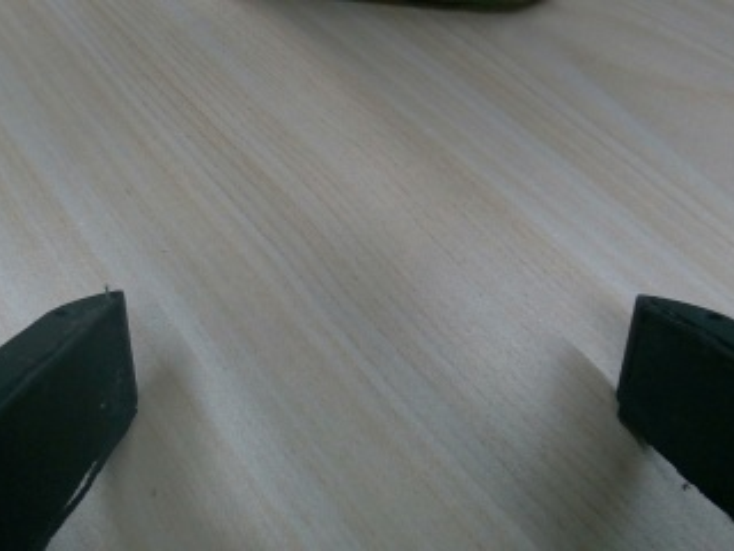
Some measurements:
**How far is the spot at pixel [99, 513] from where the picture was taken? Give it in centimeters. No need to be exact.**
9cm

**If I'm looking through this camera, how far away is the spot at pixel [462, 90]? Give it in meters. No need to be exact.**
0.14m

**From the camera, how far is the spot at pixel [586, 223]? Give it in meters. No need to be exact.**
0.12m

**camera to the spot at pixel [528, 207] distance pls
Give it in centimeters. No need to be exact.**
12cm

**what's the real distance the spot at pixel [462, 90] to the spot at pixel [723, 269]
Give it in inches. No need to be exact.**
3in

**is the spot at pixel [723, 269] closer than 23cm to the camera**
yes

